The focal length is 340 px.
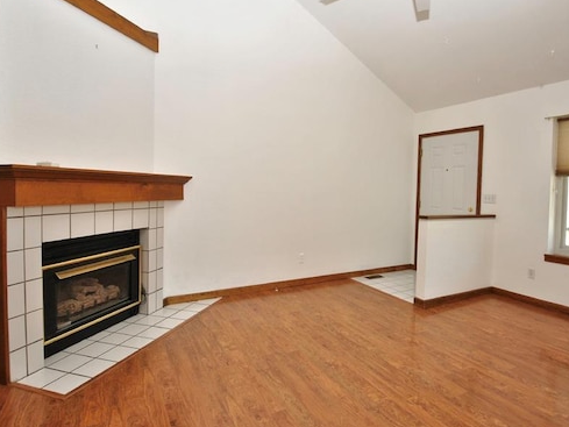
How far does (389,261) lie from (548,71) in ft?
9.80

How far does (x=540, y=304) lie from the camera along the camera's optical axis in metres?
3.50

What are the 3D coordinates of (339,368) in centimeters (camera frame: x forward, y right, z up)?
(237, 38, -105)

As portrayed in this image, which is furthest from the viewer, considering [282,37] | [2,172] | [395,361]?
[282,37]

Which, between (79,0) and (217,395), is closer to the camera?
(217,395)

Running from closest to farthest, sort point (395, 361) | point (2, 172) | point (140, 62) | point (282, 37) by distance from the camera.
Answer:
point (2, 172) → point (395, 361) → point (140, 62) → point (282, 37)

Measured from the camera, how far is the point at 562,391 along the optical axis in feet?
6.67

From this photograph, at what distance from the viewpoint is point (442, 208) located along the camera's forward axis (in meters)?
4.68

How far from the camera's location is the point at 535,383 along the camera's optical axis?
2.13m

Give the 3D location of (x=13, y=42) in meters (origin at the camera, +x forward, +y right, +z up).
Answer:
(2.16, -1.61, 1.03)

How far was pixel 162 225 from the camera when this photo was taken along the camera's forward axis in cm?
340

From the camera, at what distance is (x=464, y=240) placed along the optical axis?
12.2 ft

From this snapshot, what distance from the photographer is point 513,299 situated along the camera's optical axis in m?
3.74

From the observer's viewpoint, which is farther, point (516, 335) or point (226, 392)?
point (516, 335)

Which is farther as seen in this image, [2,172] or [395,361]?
[395,361]

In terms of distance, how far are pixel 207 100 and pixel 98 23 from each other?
1116 mm

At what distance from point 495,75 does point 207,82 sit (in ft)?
10.3

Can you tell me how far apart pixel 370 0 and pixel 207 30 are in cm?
170

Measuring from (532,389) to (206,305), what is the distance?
2770mm

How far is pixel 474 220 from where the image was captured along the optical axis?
3.76 metres

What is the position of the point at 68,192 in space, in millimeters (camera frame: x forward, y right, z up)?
(2353, -1392, 142)

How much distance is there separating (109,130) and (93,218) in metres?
0.71

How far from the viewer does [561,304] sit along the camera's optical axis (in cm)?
334
